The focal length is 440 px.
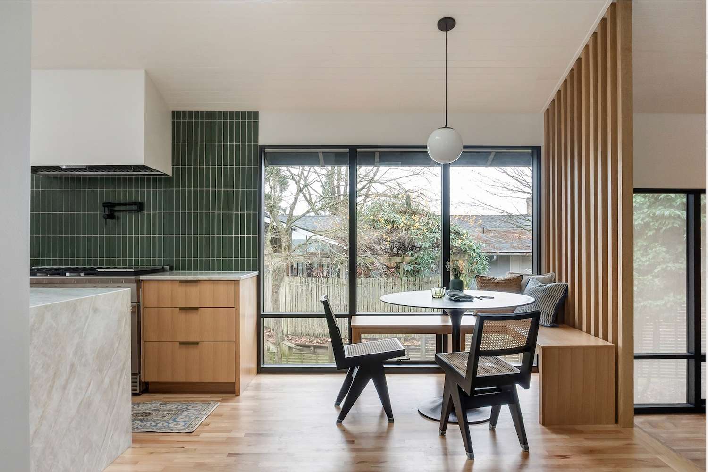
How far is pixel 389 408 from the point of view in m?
2.94

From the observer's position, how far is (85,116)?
11.7 feet

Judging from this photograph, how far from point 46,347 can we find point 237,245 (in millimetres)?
2374

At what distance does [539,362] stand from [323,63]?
2733mm

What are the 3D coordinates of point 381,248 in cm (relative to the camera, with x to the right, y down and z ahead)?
(26, 11, 419)

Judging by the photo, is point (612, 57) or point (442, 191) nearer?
point (612, 57)

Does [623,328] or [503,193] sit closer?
[623,328]

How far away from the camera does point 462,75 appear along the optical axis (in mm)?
3674

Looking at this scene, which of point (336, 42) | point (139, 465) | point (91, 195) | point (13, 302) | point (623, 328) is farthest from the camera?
point (91, 195)

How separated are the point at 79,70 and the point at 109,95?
313mm

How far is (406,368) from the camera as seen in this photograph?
410cm

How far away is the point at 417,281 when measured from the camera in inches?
164

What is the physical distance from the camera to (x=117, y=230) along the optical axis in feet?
13.5

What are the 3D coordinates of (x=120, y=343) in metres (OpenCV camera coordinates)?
(-1.25, 0.57, 2.37)

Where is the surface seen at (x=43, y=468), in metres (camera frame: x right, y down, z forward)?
(-1.25, 0.93, 1.78)

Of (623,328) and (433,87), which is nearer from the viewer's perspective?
(623,328)

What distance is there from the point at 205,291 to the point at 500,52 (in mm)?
2943

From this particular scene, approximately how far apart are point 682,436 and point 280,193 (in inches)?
142

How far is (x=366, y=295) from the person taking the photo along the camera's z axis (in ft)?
13.7

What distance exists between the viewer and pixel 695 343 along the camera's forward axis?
12.1 feet

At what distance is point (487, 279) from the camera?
401 cm

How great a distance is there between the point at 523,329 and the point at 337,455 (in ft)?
4.03

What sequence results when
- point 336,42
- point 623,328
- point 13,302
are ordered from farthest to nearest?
point 336,42, point 623,328, point 13,302
